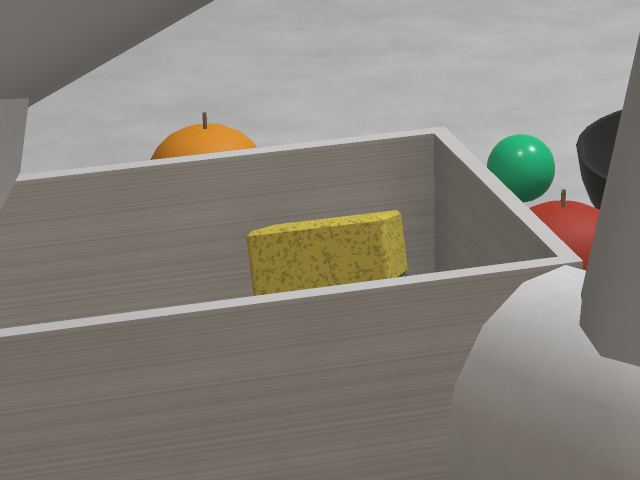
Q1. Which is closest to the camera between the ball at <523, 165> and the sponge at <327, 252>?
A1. sponge

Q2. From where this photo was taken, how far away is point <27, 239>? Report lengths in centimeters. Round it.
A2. 123

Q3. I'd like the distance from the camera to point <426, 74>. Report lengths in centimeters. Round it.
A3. 176

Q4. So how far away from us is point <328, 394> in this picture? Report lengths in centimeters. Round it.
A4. 109

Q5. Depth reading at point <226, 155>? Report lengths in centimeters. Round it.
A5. 125

